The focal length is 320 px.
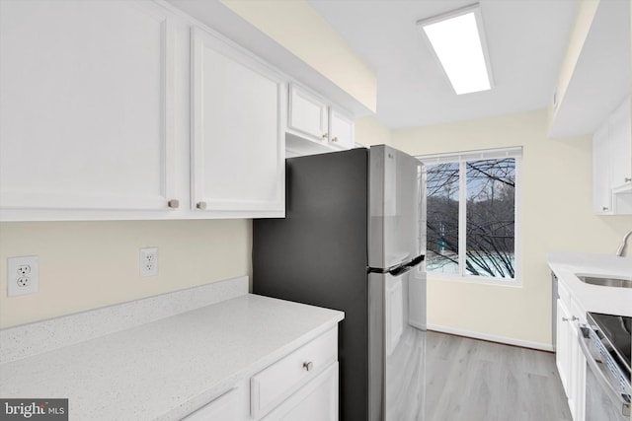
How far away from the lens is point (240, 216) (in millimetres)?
1413

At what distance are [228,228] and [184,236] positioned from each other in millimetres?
272

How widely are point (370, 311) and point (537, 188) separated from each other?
277cm

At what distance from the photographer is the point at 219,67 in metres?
1.29

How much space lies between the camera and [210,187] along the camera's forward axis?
4.13 feet

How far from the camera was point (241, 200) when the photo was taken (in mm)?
1401

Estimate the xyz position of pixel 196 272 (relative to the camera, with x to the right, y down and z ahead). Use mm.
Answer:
(-587, 304, 1569)

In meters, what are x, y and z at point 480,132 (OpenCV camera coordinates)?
(1.82, -0.86, 3.54)

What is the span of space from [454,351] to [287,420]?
2.62m

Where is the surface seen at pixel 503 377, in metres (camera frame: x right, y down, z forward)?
(1.57, 1.40, 2.69)

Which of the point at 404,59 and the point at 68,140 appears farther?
the point at 404,59

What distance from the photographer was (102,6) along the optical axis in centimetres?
93

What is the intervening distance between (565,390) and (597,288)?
2.93 feet

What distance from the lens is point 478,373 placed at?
275 cm

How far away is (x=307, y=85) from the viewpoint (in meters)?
1.81

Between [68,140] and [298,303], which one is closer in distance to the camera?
[68,140]

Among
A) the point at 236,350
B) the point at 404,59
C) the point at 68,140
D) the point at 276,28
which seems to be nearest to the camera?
the point at 68,140

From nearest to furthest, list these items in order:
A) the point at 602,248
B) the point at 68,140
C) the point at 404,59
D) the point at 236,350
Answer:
the point at 68,140 → the point at 236,350 → the point at 404,59 → the point at 602,248

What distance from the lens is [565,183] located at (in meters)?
3.12

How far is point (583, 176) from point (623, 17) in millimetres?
2384

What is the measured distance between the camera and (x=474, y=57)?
2.11 m

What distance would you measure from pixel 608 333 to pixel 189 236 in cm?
174
